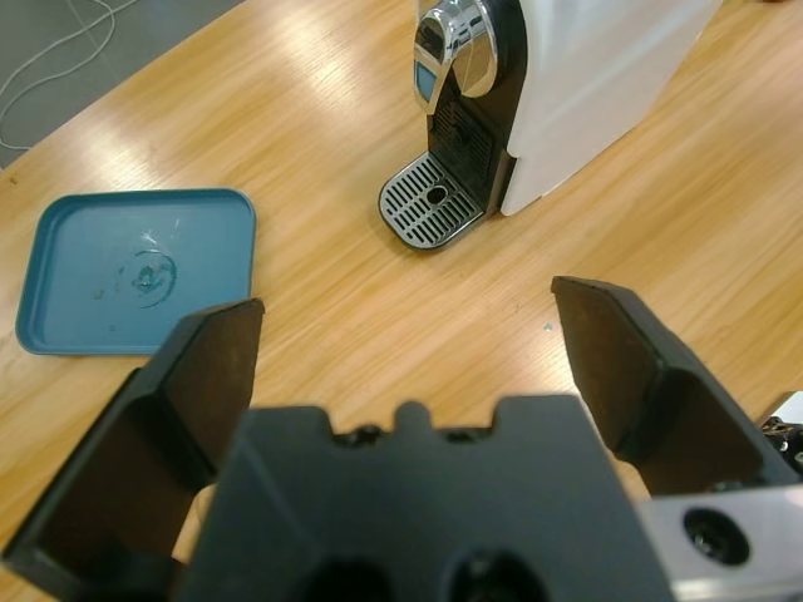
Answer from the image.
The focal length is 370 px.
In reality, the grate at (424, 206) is 83 mm wide.
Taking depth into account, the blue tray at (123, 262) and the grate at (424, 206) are 311 mm apart.
